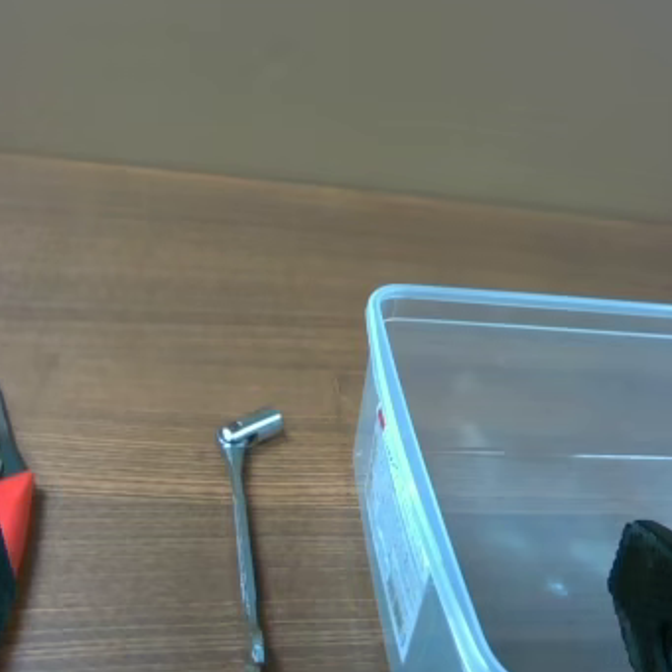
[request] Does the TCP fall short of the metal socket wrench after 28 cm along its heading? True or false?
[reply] false
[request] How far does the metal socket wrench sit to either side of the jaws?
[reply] left 2.8 cm
